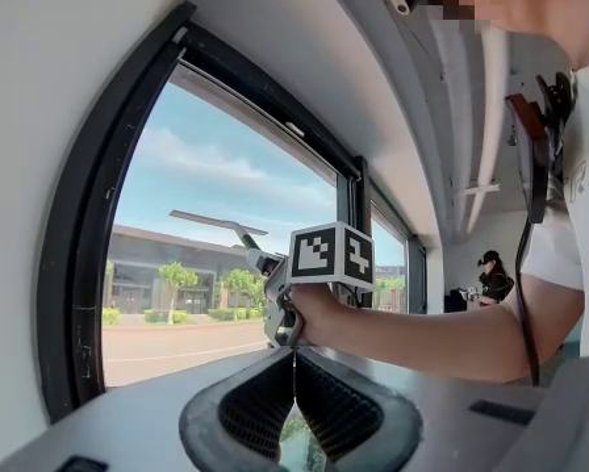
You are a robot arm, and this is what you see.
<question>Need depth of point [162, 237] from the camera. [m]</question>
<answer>0.374 m from the camera.</answer>
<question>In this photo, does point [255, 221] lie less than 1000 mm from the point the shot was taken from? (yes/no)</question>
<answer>Yes</answer>
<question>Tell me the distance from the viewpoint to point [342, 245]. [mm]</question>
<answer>Depth: 196 mm.</answer>
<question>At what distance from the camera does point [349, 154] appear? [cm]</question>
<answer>That's 90.9 cm.</answer>
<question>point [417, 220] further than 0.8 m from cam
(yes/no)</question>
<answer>Yes</answer>
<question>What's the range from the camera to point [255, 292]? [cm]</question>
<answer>Approximately 53.8 cm.</answer>
